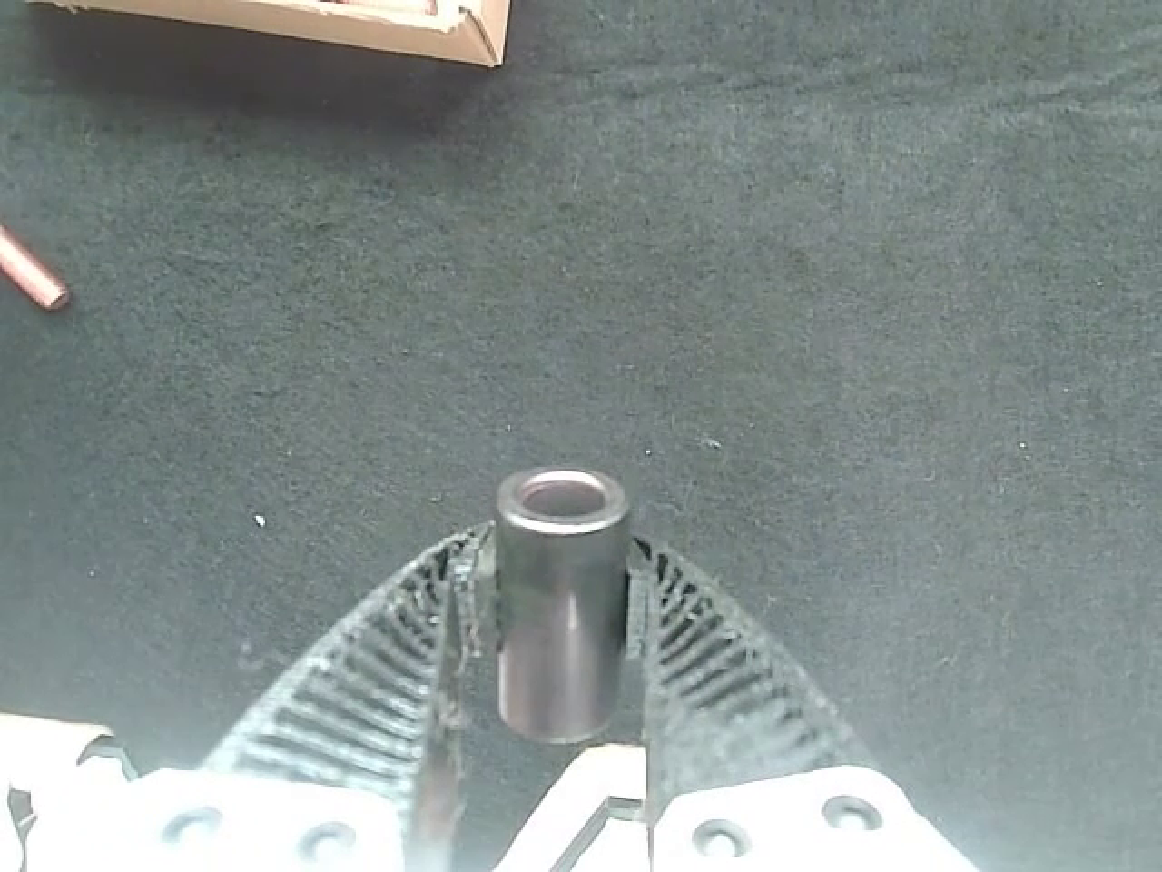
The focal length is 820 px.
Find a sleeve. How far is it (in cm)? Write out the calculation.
Pixel: (556, 609)
Edge pixels: (498, 605), (627, 605)
Apparent size = 627 - 498 = 129 px
Real size ≈ 1.9 cm
Distance = focal length * real size / apparent size = 820 * 1.9 / 129 = 12.1 cm
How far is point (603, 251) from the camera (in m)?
0.25
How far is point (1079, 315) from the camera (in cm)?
23.6
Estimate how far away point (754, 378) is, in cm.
25.0
